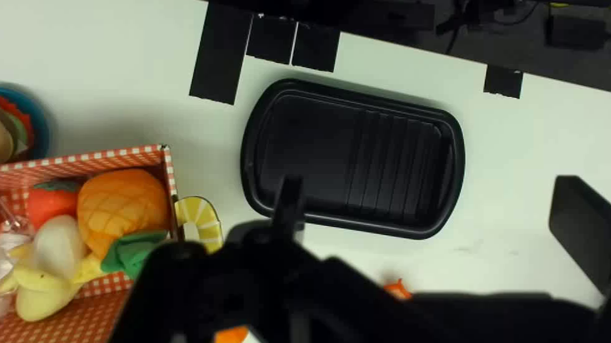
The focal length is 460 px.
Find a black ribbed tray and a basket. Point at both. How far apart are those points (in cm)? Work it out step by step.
Black ribbed tray: pixel (353, 159), depth: about 52.7 cm
Basket: pixel (61, 165), depth: about 39.4 cm
Offset across the image: about 25.6 cm
Depth offset = 52.7 - 39.4 = 13.3 cm
Straight-line distance = sqrt(offset across the image^2 + depth offset^2) = sqrt(25.6^2 + 13.3^2) = 28.8 cm
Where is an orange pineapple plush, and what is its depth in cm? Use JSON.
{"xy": [121, 208], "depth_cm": 40.4}
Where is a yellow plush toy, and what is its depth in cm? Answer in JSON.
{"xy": [45, 298], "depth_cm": 42.3}
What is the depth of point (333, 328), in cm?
8.5
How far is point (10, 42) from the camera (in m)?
0.473
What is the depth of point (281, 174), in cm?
51.4
